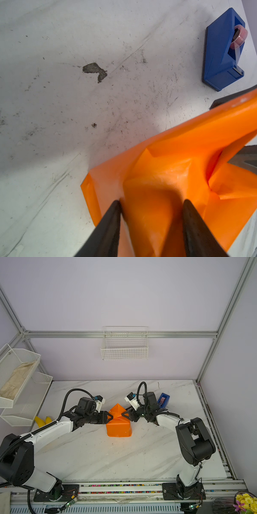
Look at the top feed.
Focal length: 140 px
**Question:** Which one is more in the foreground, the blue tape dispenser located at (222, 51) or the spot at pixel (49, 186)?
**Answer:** The spot at pixel (49, 186)

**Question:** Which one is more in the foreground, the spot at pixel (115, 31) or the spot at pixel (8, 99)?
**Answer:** The spot at pixel (8, 99)

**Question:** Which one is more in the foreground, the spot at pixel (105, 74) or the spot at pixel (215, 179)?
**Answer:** The spot at pixel (215, 179)

